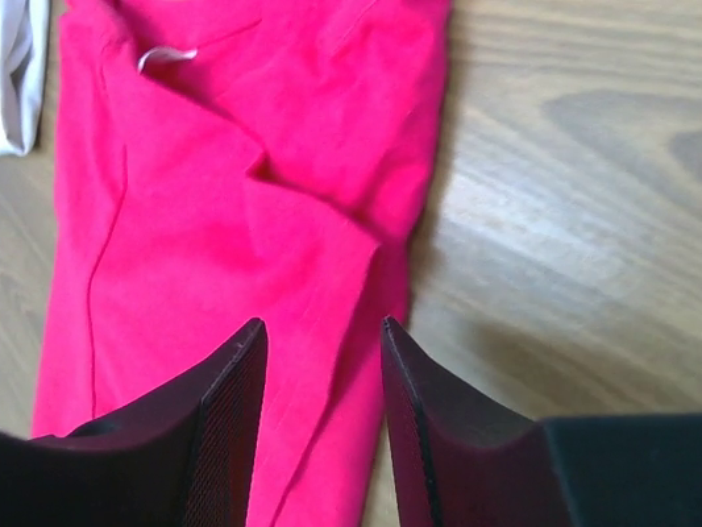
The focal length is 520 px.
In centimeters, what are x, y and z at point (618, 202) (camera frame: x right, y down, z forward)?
(7.3, -1.7, 14.2)

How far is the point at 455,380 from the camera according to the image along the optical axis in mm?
98

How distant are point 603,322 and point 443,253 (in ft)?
0.17

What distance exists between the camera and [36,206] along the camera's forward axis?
364 millimetres

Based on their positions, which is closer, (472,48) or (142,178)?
(472,48)

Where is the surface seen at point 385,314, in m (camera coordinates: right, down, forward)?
(0.012, 0.017, 0.178)

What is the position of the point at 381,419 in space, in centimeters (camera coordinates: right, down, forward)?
(1.1, 5.6, 18.7)

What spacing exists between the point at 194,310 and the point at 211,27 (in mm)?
131

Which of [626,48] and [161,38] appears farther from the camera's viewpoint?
[161,38]

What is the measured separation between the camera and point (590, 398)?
0.480ft

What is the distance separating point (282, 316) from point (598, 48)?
0.456 feet

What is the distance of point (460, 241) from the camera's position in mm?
170

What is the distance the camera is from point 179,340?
239 mm

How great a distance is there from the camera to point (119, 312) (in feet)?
0.85

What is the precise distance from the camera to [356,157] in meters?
0.18

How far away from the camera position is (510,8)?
6.30 inches

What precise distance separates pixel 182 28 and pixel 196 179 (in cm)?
7.9

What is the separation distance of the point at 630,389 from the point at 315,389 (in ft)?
0.34

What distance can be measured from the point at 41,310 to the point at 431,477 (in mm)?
372

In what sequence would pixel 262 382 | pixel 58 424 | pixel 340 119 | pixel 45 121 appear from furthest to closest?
pixel 45 121 > pixel 58 424 > pixel 340 119 > pixel 262 382

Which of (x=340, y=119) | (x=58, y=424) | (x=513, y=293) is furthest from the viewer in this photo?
(x=58, y=424)

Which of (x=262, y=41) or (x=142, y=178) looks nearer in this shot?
(x=262, y=41)

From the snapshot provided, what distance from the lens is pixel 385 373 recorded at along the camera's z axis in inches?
5.13
